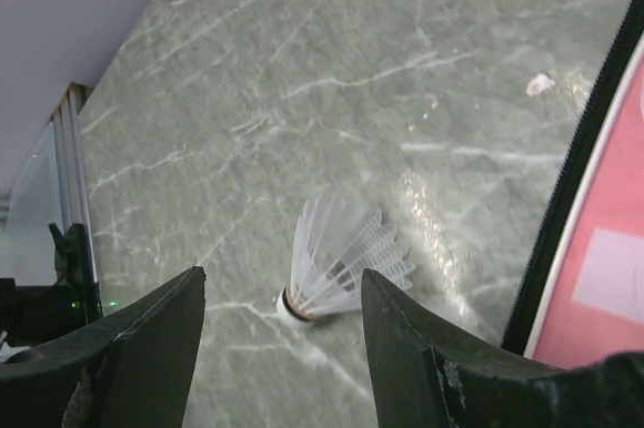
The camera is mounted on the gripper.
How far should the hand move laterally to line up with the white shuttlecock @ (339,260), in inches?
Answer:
1.1 in right
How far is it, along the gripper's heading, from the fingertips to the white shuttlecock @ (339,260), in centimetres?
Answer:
approximately 6.0 cm
